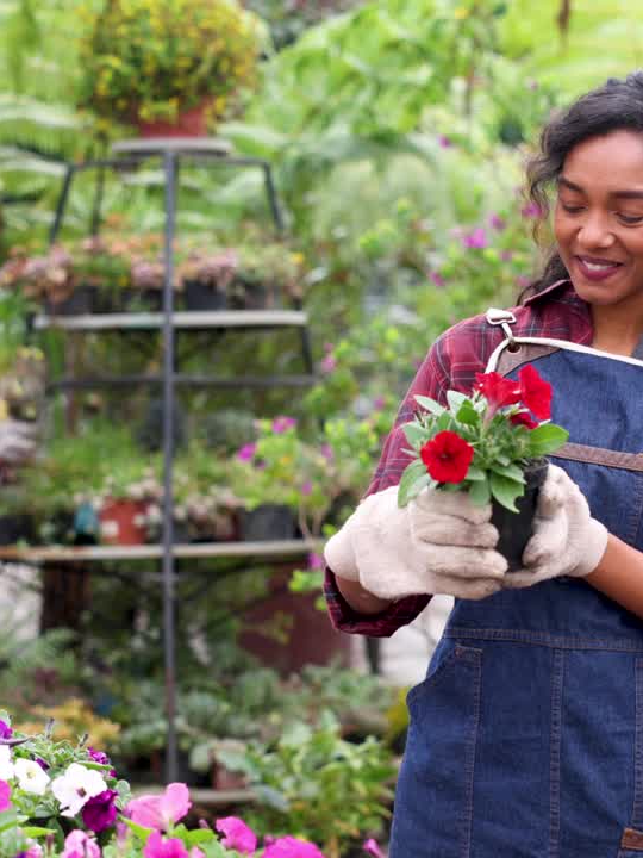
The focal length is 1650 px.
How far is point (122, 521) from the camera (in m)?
4.38
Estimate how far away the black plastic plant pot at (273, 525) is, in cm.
441.8
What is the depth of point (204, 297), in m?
4.47
